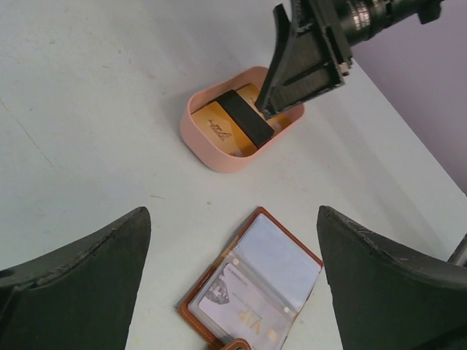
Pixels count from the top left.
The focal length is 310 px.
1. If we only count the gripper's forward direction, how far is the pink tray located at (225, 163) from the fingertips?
161mm or so.
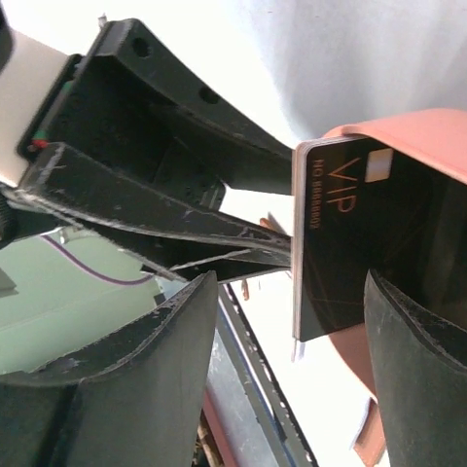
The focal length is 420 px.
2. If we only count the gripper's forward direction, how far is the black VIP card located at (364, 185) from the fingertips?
16mm or so.
